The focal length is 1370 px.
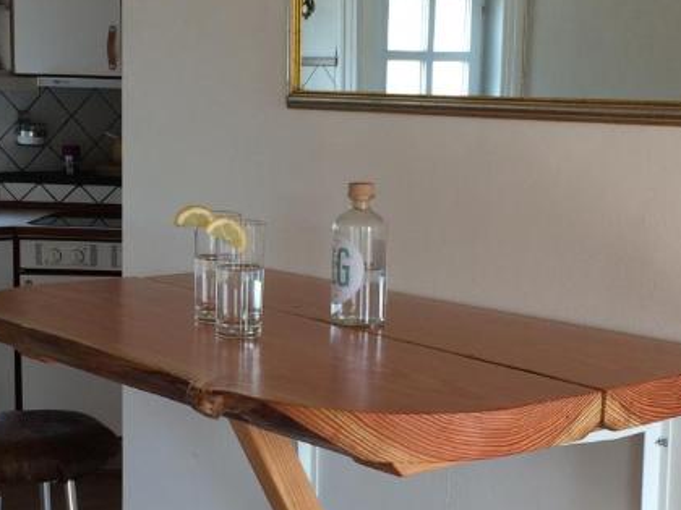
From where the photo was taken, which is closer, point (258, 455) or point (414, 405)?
point (414, 405)

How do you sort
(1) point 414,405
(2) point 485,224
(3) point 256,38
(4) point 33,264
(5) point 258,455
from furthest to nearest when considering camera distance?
(4) point 33,264, (3) point 256,38, (2) point 485,224, (5) point 258,455, (1) point 414,405

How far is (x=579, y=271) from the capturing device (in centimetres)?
187

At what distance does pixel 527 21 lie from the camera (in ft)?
6.21

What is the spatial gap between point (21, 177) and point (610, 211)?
3.71 metres

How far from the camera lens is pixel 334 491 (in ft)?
7.40

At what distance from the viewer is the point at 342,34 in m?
2.19

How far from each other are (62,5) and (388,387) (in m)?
3.70

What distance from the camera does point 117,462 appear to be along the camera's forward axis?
15.6 feet

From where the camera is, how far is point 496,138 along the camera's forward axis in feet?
6.49

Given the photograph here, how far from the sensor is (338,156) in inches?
87.8

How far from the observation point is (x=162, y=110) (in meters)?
2.57

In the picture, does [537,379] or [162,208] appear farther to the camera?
[162,208]

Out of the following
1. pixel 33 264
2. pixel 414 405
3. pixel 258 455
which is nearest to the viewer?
pixel 414 405

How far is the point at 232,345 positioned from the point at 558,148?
539mm

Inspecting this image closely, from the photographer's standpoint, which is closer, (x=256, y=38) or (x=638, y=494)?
(x=638, y=494)

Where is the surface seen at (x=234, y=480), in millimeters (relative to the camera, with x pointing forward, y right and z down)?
(2428, -188, 401)

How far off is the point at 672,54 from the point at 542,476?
61 cm

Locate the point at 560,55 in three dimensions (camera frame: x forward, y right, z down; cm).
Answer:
(186, 30, -27)

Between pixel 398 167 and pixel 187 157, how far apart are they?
0.54 meters

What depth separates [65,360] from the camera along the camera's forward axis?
177 cm

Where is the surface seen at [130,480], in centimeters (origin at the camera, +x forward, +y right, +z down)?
(269, -41, 44)

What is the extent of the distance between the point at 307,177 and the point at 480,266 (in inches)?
15.8
